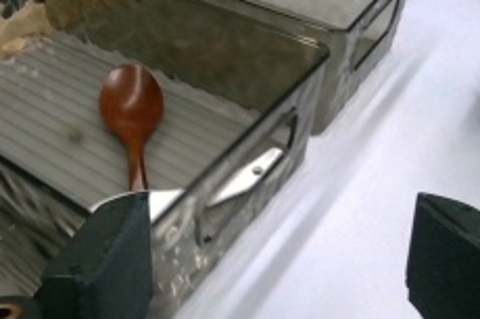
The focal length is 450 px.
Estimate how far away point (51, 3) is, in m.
0.351
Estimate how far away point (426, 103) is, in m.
0.339
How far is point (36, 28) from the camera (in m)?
0.364
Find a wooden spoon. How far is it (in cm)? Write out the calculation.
Pixel: (132, 107)
Endpoints: (107, 127), (155, 127)
Apparent span = 155 - 107 = 48 px
Physical span ≈ 3.0 cm
Distance from the camera = focal length * physical span / apparent span = 450 * 3.0 / 48 = 28.1 cm
